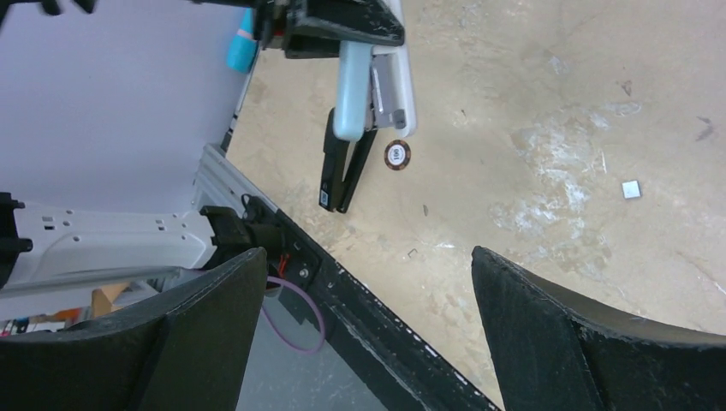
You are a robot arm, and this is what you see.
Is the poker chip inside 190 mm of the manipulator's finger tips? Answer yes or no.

No

